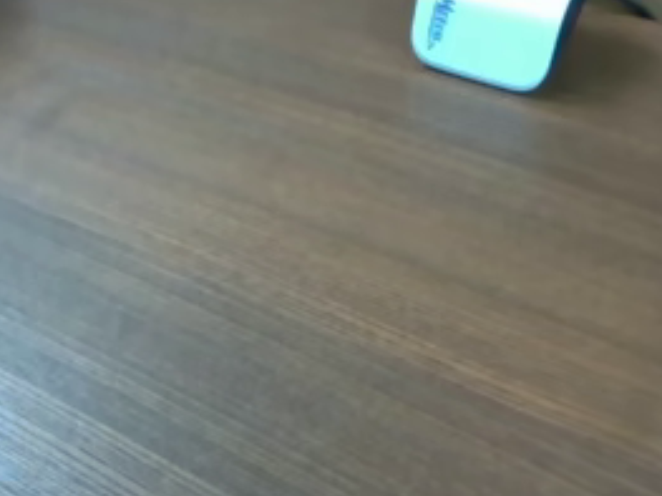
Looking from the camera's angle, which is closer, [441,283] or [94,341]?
[94,341]

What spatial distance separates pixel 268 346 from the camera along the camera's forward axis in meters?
0.331

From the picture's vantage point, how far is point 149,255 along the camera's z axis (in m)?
0.368

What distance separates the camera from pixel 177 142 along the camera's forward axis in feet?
1.426

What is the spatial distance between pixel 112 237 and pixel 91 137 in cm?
8.5

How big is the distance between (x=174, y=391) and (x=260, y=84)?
230 mm

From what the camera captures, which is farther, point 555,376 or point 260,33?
point 260,33

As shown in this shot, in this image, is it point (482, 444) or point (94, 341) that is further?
point (94, 341)

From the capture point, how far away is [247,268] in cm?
36.4

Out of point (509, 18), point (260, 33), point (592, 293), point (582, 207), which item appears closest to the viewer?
point (592, 293)

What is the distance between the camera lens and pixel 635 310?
35.5 cm

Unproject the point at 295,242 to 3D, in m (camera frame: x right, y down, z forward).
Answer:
(-0.016, -0.003, 0.378)

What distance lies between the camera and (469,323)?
344 mm

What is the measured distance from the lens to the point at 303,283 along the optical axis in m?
0.358

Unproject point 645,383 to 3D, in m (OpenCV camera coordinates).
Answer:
(0.124, 0.053, 0.323)

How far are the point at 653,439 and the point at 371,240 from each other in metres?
0.146

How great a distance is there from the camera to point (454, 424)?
306 mm

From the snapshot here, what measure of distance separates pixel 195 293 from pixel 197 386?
50 millimetres

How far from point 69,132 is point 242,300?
0.529ft

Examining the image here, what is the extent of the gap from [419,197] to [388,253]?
0.046m

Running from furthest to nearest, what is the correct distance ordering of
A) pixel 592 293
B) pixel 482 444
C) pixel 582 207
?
pixel 582 207 > pixel 592 293 > pixel 482 444

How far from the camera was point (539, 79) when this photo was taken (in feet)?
1.564

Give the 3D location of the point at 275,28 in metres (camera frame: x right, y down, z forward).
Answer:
(-0.037, -0.148, 0.541)
